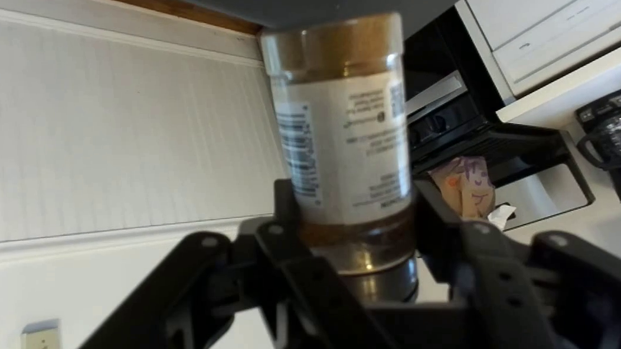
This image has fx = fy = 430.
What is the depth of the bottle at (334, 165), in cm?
13.9
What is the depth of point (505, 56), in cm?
124.1
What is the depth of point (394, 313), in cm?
9.3
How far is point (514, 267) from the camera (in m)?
0.099
